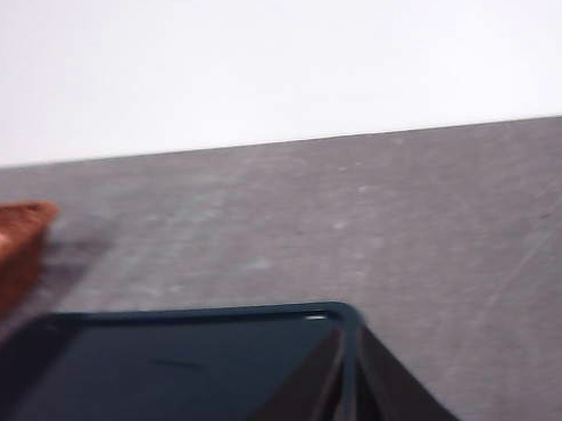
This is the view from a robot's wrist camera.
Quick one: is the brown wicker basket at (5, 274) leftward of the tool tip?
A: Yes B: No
A
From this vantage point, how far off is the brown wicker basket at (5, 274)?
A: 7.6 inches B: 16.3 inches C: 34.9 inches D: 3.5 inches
B
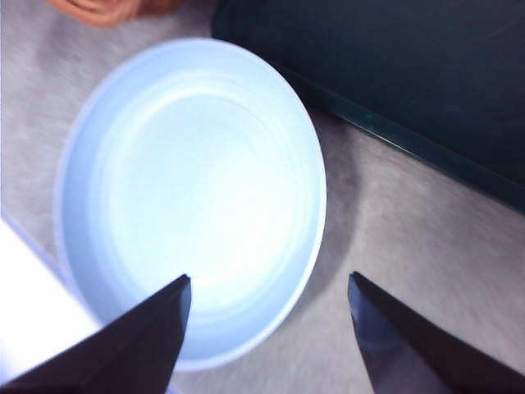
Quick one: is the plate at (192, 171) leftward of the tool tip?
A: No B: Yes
B
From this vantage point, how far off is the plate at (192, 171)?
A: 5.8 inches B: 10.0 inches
B
